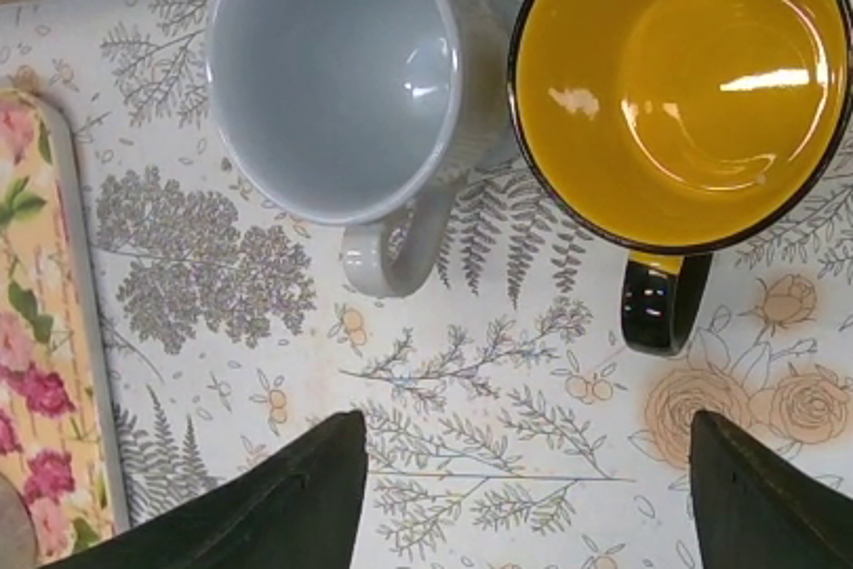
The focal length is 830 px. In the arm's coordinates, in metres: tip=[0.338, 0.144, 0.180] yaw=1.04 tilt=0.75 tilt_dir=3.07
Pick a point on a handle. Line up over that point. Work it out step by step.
Handle: at (662, 289)
Spot straight below the gripper: (656, 326)
Error right in the picture ~ 0.002 m
Error up in the picture ~ 0.010 m
Picture right, in the arm's axes = (cos(yaw), sin(yaw)) = (cos(1.04), sin(1.04)) = (0.506, 0.862)
Picture up, in the arm's axes = (-sin(yaw), cos(yaw)) = (-0.862, 0.506)
Move = error right * picture right + error up * picture up = 0.002 * (0.506, 0.862) + 0.010 * (-0.862, 0.506) = (-0.008, 0.007) m
New position = tip + move = (0.338, 0.144) + (-0.008, 0.007) = (0.330, 0.151) m
Distance to move = sqrt((-0.008)**2 + 0.007**2) = 0.011 m
Lined up before the move (within 0.02 m)? 0.011 < 0.02, so yes
